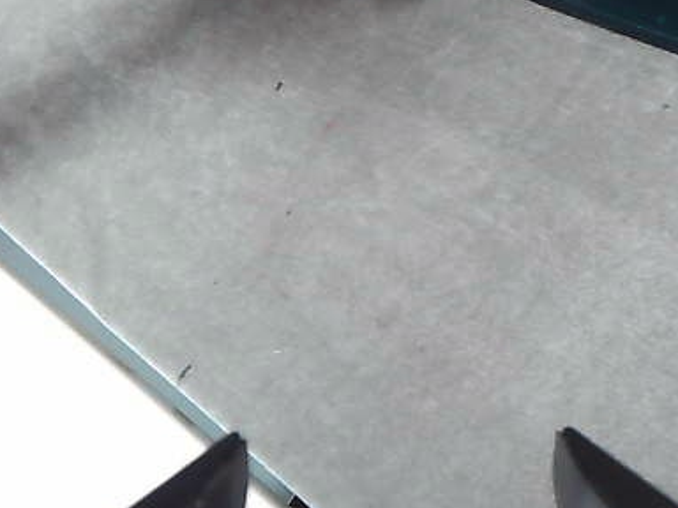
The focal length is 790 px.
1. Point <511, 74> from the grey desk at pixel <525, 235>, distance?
Around 8.4 centimeters, point to point.
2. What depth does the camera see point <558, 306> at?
The depth is 32.1 centimeters.
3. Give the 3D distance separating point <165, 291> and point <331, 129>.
That's roughly 11.7 centimeters.
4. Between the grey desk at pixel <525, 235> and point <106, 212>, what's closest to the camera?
The grey desk at pixel <525, 235> is in front.
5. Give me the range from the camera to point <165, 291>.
Looks like 40.8 centimeters.
